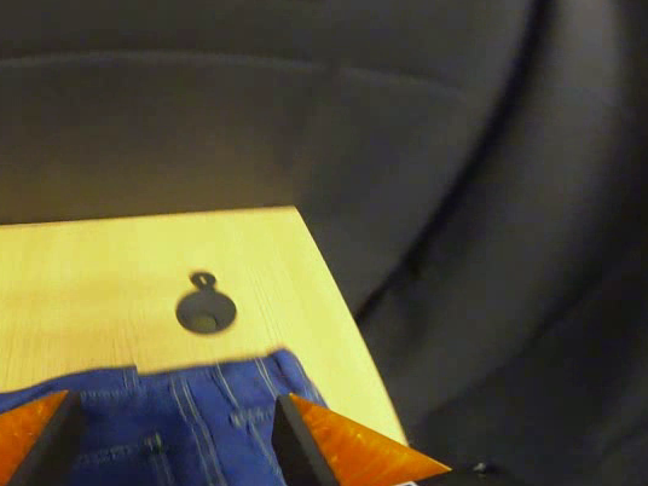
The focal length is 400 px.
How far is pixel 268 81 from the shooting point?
28.8 cm

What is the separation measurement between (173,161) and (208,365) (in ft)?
0.669

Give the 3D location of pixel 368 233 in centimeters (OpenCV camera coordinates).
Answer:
(6.2, -1.4, 53.7)

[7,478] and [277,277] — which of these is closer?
[7,478]

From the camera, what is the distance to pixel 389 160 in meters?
0.446

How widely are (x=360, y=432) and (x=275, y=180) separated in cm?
32.6

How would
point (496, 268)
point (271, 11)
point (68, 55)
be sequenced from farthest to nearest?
point (496, 268) → point (271, 11) → point (68, 55)

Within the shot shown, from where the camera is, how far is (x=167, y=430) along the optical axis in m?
0.210

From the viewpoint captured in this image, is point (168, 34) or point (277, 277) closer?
point (168, 34)

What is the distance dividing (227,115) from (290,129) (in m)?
0.068

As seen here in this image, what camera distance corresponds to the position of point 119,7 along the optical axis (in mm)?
177

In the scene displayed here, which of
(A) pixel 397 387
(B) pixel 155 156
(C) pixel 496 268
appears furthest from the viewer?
(A) pixel 397 387

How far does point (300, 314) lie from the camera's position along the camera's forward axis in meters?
0.329

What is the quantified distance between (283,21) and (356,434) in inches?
11.29

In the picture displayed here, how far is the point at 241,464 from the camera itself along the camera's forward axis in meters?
0.206

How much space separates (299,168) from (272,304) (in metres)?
0.165

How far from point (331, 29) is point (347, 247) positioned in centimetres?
33.7

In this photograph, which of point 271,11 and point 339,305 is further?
point 339,305

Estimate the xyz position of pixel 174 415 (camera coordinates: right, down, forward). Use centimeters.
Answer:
(-9.0, 13.3, 22.1)

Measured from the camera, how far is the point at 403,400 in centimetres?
60.5

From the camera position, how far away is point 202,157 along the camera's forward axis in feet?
1.090

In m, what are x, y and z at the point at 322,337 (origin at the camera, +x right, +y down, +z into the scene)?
(0.002, 0.088, 0.316)

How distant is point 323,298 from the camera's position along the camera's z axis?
351mm
